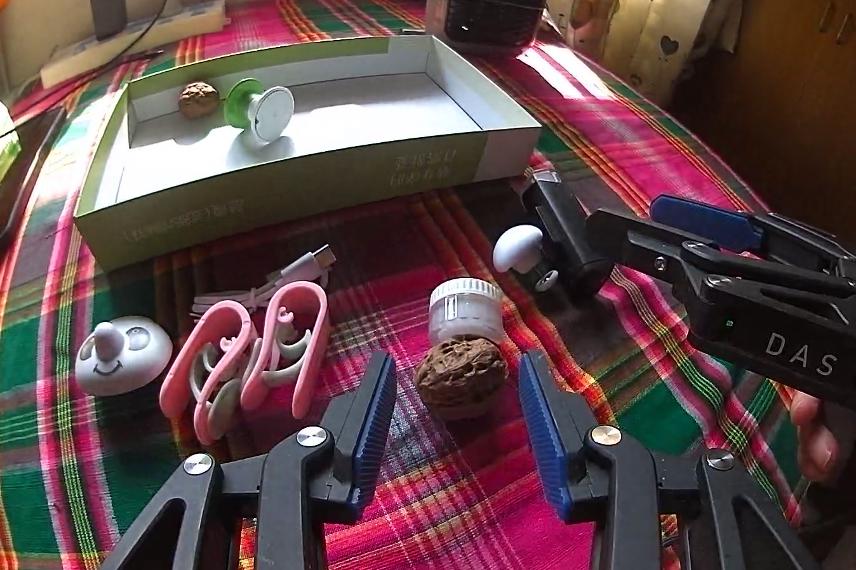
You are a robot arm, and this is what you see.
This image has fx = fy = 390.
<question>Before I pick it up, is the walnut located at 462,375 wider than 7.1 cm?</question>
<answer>Nope.</answer>
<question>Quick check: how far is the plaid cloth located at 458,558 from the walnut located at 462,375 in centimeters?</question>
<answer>6.3 cm.</answer>
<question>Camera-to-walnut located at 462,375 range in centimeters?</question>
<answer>11.7 cm.</answer>
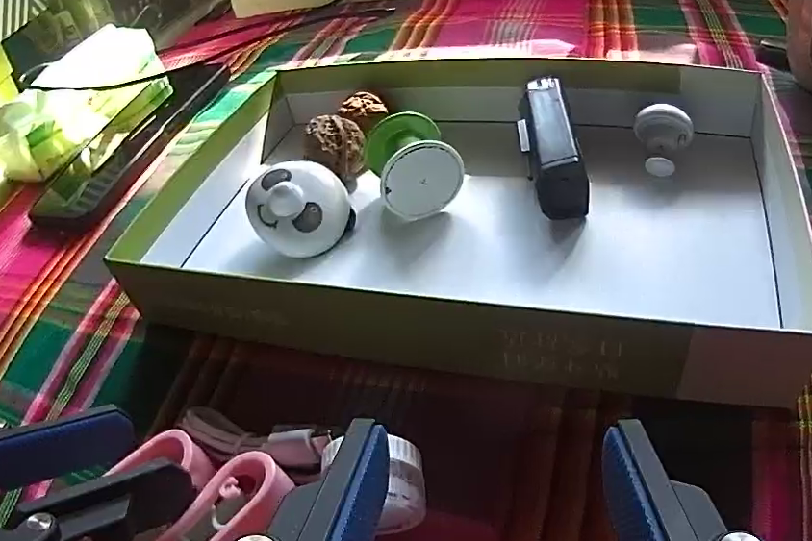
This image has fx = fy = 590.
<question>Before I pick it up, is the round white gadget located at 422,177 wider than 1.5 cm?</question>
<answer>Yep.</answer>
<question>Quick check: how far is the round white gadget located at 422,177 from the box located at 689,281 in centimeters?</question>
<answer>10.6 cm.</answer>
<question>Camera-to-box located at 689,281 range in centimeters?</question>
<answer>19.8 cm.</answer>
